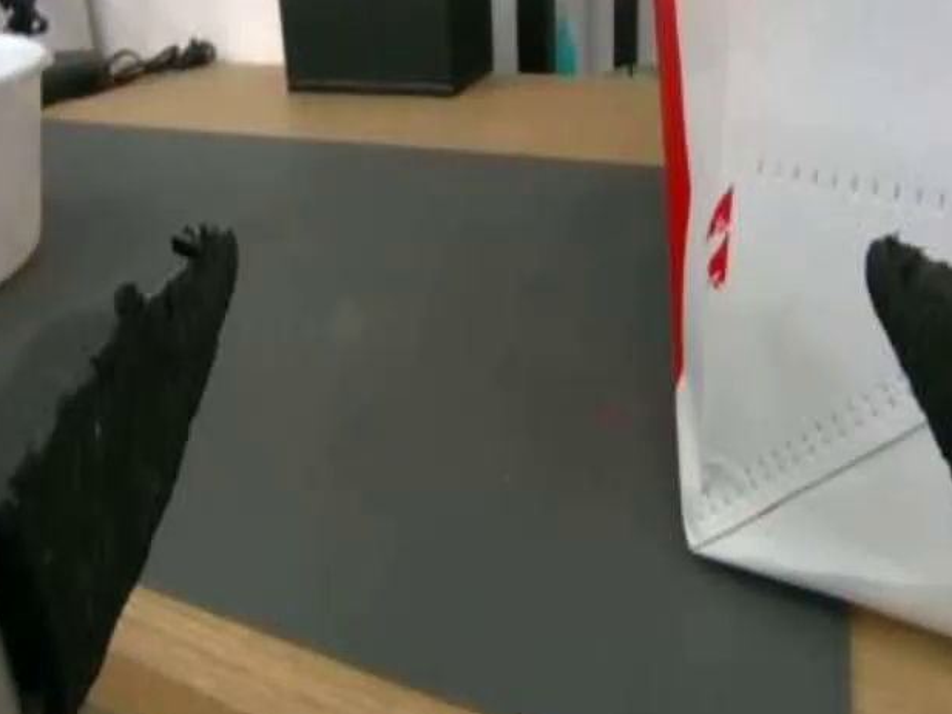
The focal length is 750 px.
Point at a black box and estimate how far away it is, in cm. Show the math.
Location: (400, 26)
Edges: (283, 32), (491, 25)
Apparent size = sqrt((491 - 283)**2 + (32 - 25)**2) = 208 px
Physical size ~ 22.6 cm
Depth = focal length * physical size / apparent size = 750 * 22.6 / 208 = 81.5 cm
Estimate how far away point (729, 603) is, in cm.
23.0
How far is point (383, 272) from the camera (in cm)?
43.6
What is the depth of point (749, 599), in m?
0.231
